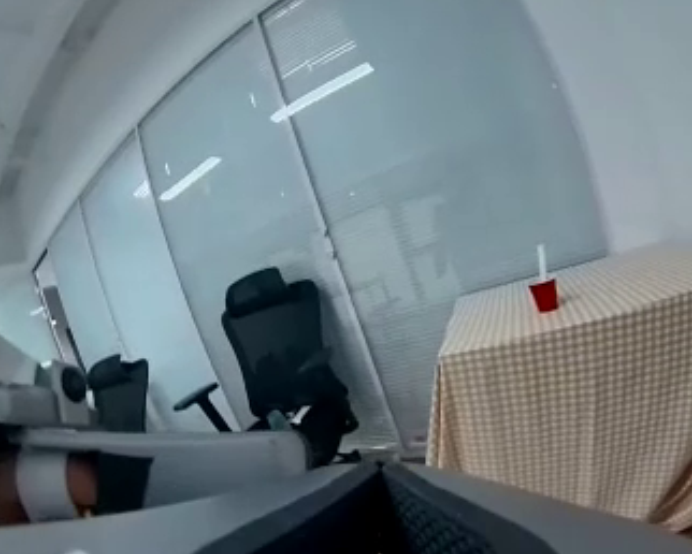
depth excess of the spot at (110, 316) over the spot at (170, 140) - 2.2 feet
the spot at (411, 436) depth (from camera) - 4.7 feet
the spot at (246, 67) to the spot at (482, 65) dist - 3.8 feet
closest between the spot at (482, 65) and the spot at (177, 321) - the spot at (482, 65)
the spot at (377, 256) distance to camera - 4.5 feet
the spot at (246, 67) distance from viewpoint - 5.0 feet
